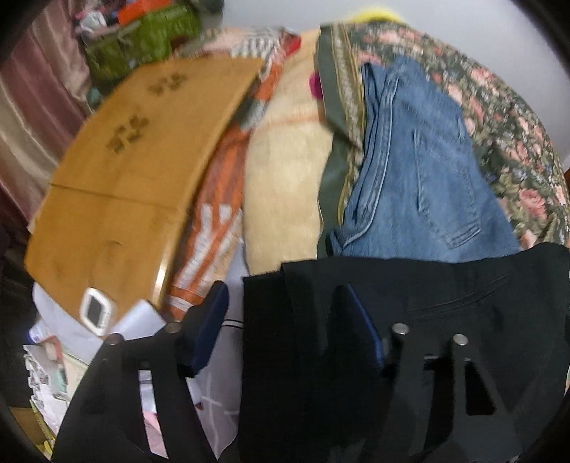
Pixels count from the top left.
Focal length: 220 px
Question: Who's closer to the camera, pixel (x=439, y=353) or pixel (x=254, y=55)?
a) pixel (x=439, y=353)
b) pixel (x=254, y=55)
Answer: a

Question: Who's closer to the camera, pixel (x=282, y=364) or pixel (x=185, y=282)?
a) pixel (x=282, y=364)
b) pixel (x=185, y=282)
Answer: a

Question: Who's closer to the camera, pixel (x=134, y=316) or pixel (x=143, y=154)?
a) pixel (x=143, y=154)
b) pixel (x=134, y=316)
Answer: b

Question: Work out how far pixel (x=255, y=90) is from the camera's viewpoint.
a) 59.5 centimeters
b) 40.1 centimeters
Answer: b

